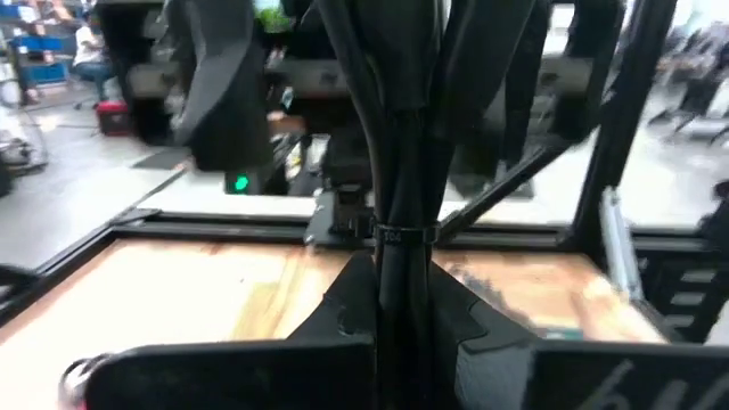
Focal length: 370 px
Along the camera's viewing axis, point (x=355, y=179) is 522mm out.
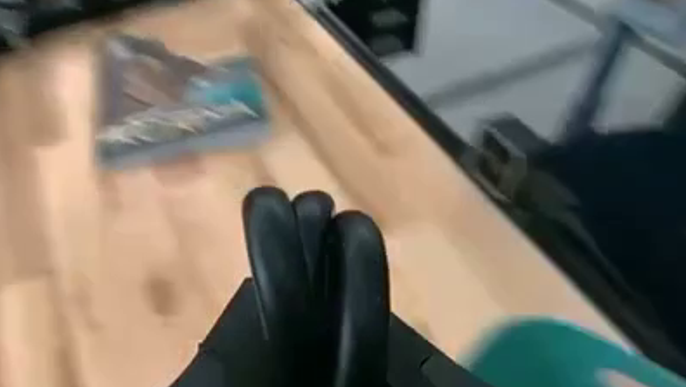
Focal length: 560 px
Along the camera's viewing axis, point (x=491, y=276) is 392mm out.
